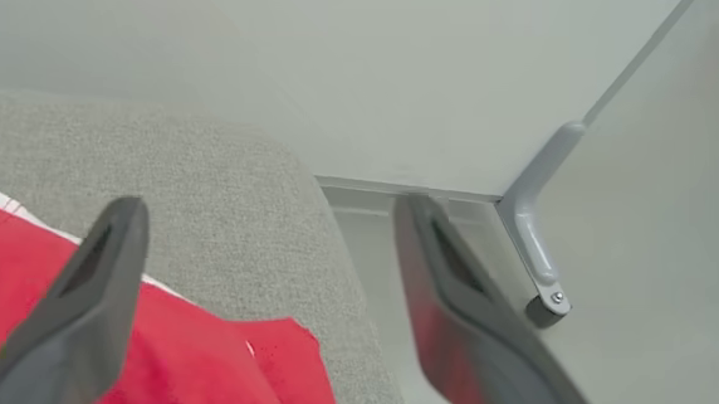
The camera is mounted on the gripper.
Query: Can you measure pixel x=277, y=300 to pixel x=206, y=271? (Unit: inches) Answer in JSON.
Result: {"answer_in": 1.7}
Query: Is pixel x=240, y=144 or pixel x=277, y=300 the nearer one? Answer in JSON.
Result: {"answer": "pixel x=277, y=300"}
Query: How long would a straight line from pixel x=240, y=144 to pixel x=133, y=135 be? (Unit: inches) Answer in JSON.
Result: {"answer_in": 3.0}
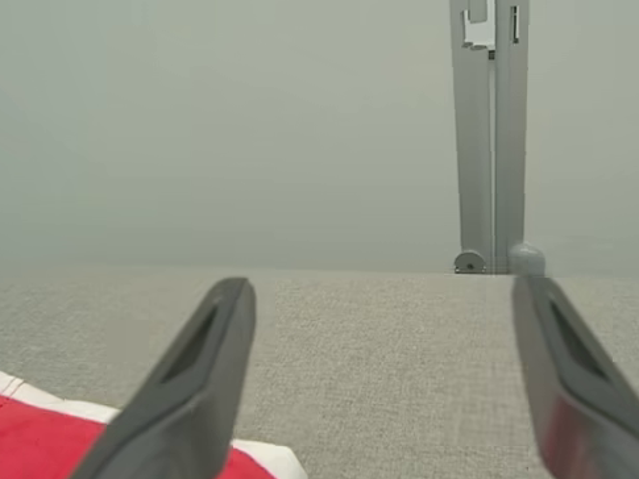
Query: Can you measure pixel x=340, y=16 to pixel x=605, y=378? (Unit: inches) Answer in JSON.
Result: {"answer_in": 22.5}
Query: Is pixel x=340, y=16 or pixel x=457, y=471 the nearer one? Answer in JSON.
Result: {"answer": "pixel x=457, y=471"}
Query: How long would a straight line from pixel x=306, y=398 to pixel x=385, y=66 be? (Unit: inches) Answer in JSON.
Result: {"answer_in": 15.0}
